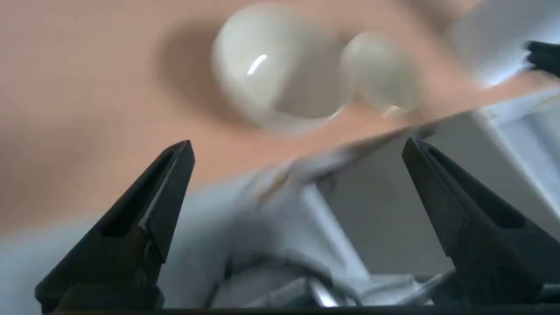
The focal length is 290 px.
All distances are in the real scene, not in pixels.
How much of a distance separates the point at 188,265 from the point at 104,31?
2.607 ft

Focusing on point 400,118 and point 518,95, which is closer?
point 400,118

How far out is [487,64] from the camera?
508mm

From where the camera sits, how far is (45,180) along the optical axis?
0.200m

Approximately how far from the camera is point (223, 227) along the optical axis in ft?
3.215

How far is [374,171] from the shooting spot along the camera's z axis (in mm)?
795

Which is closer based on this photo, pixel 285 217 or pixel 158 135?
pixel 158 135

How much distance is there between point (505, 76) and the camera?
52.1 cm

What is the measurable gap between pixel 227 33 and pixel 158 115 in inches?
4.06

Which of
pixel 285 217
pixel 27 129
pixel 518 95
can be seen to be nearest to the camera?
pixel 27 129

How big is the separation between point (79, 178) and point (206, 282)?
0.802 meters

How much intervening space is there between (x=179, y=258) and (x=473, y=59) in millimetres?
920

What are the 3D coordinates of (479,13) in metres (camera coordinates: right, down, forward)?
(0.356, -0.261, 0.503)

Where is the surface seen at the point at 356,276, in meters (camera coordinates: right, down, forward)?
(0.307, 0.468, 1.142)

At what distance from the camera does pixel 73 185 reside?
0.673 ft

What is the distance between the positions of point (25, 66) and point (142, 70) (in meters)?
0.086

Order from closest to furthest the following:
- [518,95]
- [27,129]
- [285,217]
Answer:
[27,129] → [518,95] → [285,217]

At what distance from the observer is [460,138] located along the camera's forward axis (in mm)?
580

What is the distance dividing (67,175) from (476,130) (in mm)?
643

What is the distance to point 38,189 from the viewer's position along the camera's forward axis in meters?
0.196

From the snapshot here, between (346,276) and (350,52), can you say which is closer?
(350,52)

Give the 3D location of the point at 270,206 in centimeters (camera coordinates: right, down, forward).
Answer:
(-3.6, 17.3, 107.5)

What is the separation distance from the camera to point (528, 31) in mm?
448
